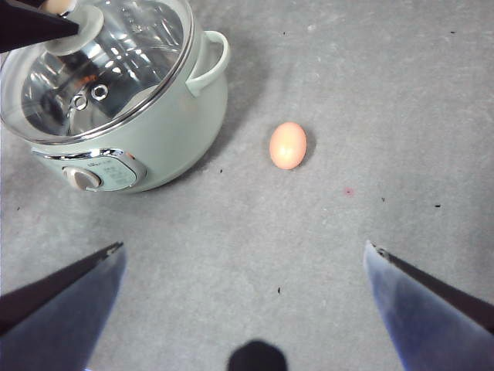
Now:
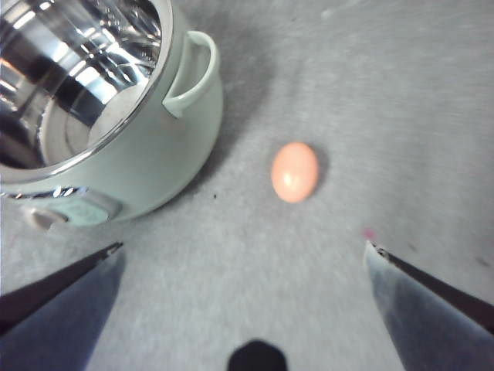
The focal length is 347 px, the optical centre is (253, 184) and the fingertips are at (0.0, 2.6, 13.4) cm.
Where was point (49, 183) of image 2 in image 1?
[87, 145]
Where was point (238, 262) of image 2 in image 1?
[242, 220]
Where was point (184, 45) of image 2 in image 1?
[201, 41]
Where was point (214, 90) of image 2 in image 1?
[221, 82]
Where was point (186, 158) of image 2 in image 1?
[199, 135]
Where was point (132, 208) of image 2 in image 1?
[154, 175]
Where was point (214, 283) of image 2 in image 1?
[222, 236]
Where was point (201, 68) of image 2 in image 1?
[213, 62]
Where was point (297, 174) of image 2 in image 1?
[290, 146]
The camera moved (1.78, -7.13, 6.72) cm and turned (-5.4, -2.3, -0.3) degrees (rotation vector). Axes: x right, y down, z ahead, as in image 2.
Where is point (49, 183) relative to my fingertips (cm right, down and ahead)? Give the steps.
Same point in image 1: (87, 145)
Lens distortion: small
Corrected for the turn = (87, 145) rotated by (5.4, 2.3, 0.3) degrees = (102, 112)
Disparity in y = 112 - 183 = -71 px
Pixels from centre = 112 - 184 = -72 px
Depth = (focal length × move down - pixels from centre × move ahead) / disparity = (347 × (-7.13) - (-72) × 6.72) / (-71) = (-2474.11 - (-483.84)) / (-71) = -1990.27 / (-71) = 28.0 cm
Right of the camera ≈ -16.3 cm
Down from the camera ≈ -0.1 cm
From the fingertips = (right, down, depth) - fingertips = (-16.3, -0.1, 28.0) - (0.0, 2.6, 13.4) = (-16.3, -2.7, 14.6) cm
Between the fingers? no
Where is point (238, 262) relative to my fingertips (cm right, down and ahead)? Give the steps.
Same point in image 1: (242, 220)
Lens distortion: small
Corrected for the turn = (242, 220) rotated by (5.4, 2.3, 0.3) degrees = (256, 187)
Disparity in y = 187 - 262 = -75 px
Pixels from centre = 187 - 184 = 3 px
Depth = (focal length × move down - pixels from centre × move ahead) / disparity = (347 × (-7.13) - 3 × 6.72) / (-75) = (-2474.11 - 20.16) / (-75) = -2494.27 / (-75) = 33.3 cm
Right of the camera = (x - centre x) × depth / focal length = (238 - 253) × 33.3 / 347 = -1.4 cm
Down from the camera = (y - centre y) × depth / focal length = (262 - 184) × 33.3 / 347 = 7.5 cm
From the fingertips = (right, down, depth) - fingertips = (-1.4, 7.5, 33.3) - (0.0, 2.6, 13.4) = (-1.4, 4.9, 19.9) cm
Between the fingers? no
